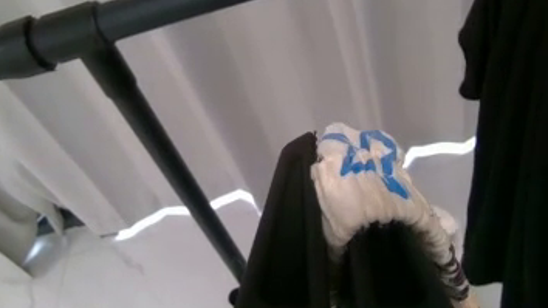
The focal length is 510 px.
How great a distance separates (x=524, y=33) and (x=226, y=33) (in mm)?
867

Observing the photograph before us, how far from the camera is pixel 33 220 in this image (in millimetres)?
1680

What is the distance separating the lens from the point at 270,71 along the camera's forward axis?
4.225 feet

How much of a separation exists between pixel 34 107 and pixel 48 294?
2.206ft

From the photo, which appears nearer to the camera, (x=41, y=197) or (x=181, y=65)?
(x=181, y=65)

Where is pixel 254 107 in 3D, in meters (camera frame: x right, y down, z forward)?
(-0.052, -0.127, 1.381)

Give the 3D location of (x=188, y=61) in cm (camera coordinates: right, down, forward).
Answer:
(-20.7, -22.4, 122.0)

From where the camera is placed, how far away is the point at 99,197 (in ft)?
5.121

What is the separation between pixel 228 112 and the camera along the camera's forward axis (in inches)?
53.63

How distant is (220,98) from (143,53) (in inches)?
9.09

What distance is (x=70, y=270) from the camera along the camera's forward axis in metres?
1.642

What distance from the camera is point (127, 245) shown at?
164.5 centimetres

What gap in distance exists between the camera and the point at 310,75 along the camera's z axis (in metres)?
1.301

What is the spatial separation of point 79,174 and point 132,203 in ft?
0.728

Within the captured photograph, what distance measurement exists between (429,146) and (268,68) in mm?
610

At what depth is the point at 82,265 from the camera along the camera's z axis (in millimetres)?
1642

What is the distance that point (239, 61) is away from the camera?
4.119 feet

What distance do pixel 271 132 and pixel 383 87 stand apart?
34.1cm

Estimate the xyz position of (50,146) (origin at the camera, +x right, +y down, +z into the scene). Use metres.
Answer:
(-0.607, -0.021, 1.365)
